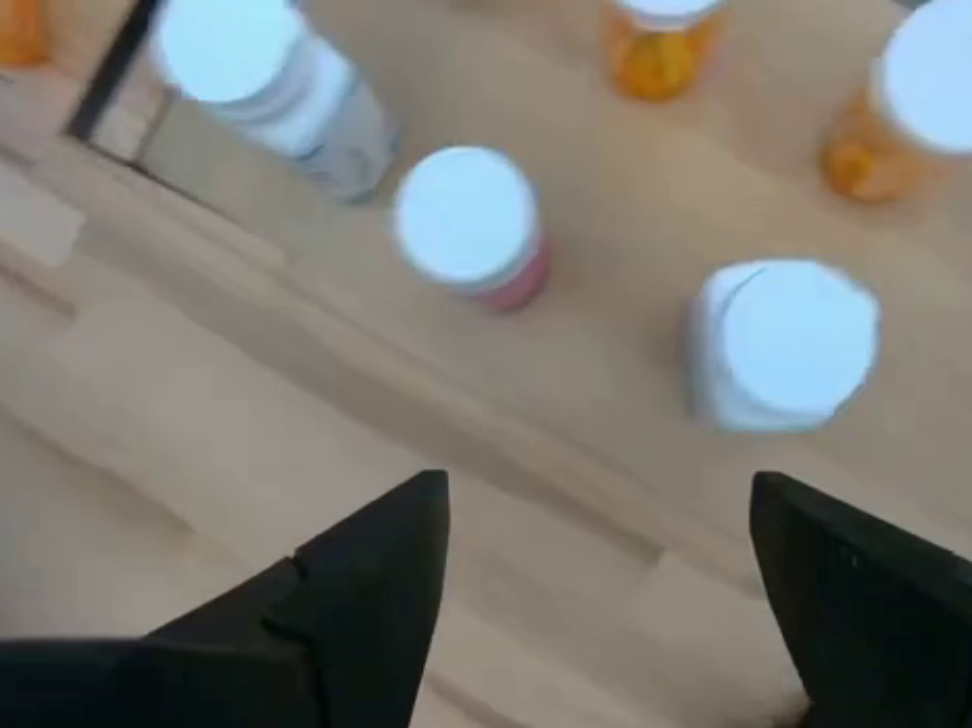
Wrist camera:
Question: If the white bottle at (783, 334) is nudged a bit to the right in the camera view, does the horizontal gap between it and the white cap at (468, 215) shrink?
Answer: no

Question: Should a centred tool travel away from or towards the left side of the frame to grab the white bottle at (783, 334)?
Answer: away from

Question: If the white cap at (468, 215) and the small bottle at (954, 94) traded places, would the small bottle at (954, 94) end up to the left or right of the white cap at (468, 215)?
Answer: left

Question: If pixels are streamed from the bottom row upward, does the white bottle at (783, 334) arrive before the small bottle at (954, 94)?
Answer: yes

